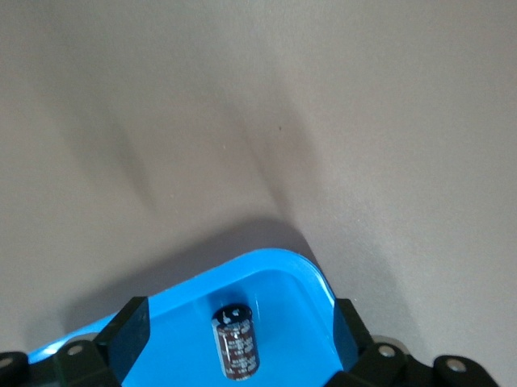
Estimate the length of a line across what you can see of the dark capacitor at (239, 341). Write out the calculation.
Actual size ~ 2.8 cm
Edges: (216, 346), (255, 339)
Apparent size = sqrt((255 - 216)**2 + (346 - 339)**2) = 40 px
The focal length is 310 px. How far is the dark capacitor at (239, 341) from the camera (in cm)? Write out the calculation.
Distance = focal length * actual size / apparent size = 310 * 2.8 / 40 = 21.7 cm
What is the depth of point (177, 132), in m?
0.212
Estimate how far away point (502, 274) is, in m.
0.224
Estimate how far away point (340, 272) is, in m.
0.232
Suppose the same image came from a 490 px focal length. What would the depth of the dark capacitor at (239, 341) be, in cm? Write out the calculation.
Distance = focal length * actual size / apparent size = 490 * 2.8 / 40 = 34.3 cm
